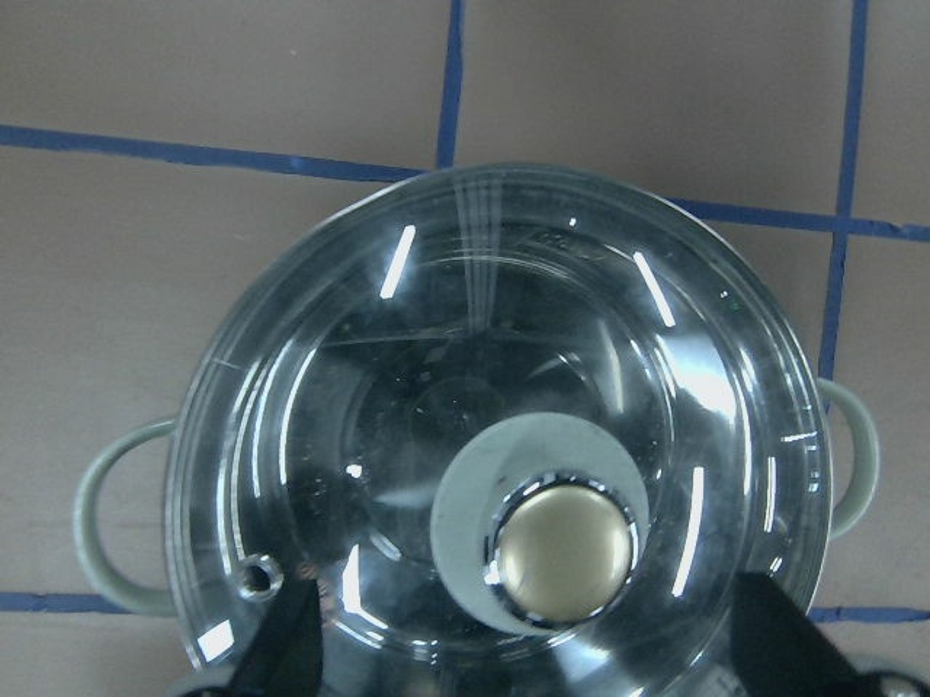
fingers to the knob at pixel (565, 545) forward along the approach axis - 2.5 centimetres
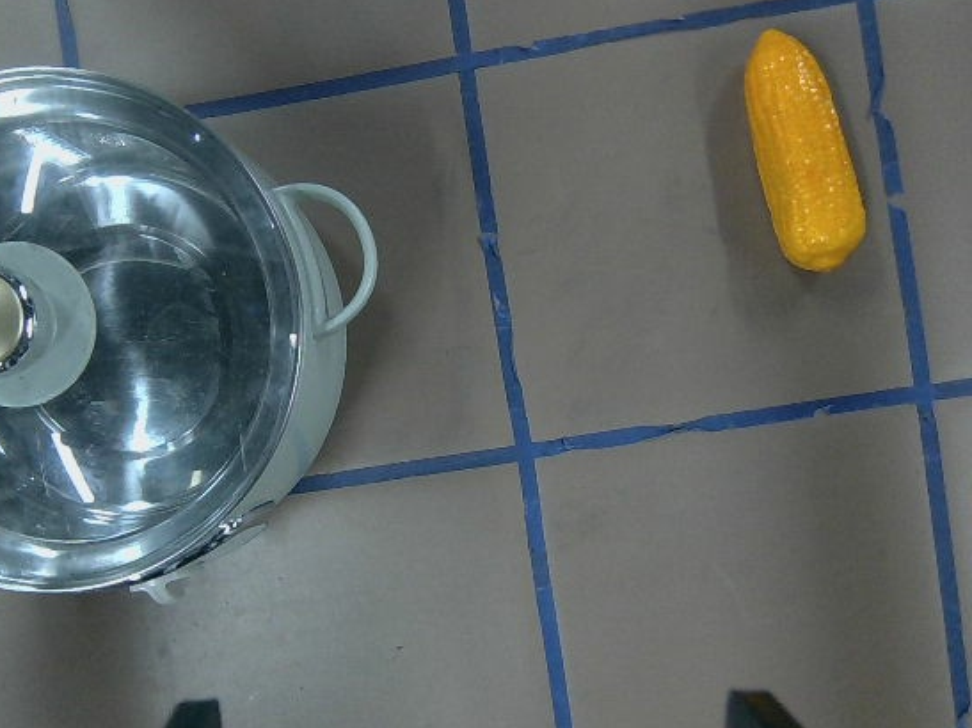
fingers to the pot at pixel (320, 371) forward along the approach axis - 26.7 centimetres
